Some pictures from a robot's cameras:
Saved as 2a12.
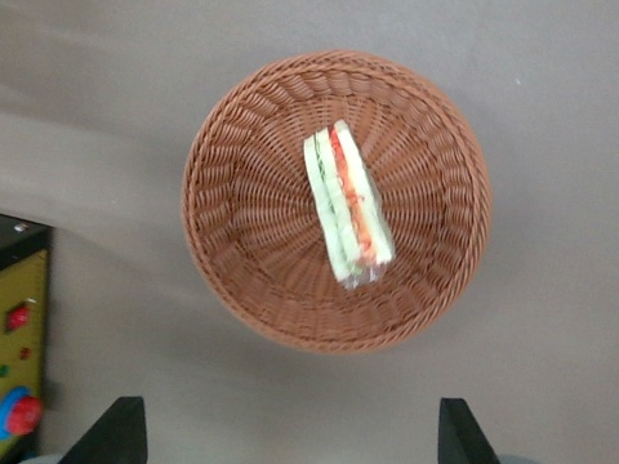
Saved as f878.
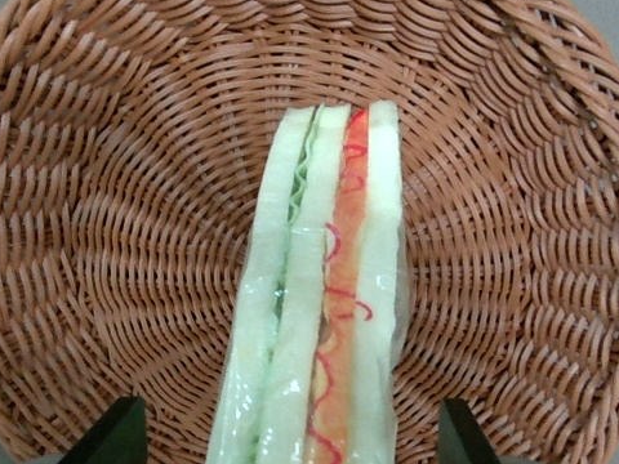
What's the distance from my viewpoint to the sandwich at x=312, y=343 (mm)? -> 147 millimetres.
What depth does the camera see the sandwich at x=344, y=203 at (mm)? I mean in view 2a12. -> 430 millimetres.
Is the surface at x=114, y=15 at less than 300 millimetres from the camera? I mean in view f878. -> Yes.
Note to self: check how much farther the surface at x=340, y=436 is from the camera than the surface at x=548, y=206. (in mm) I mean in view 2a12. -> 103 millimetres.
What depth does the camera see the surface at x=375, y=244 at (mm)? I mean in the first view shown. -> 408 millimetres.
